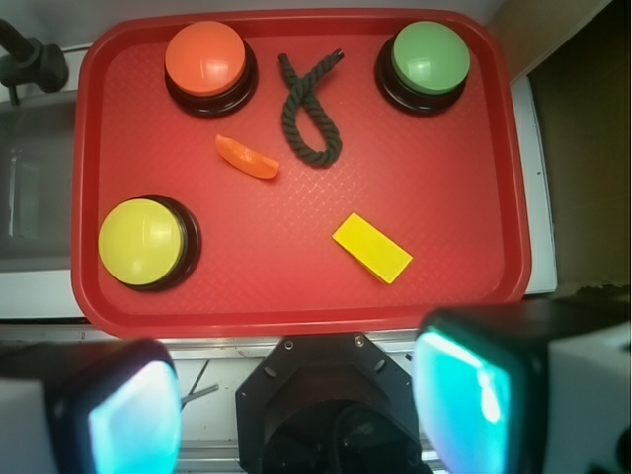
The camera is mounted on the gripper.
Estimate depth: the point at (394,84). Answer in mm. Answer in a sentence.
Seen from the camera, the point at (394,84) lies at a depth of 292 millimetres.

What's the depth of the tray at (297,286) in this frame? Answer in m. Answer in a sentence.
From where the picture was taken, the tray at (297,286) is about 0.292 metres away.

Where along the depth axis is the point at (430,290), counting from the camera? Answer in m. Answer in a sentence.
The camera is separated from the point at (430,290) by 0.295 metres.

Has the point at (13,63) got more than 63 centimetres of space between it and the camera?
No

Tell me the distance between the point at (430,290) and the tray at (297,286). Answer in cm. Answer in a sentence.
The distance of the point at (430,290) from the tray at (297,286) is about 12.1 centimetres.

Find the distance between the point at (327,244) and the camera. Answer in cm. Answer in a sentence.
From the viewpoint of this photo, the point at (327,244) is 29.6 centimetres away.

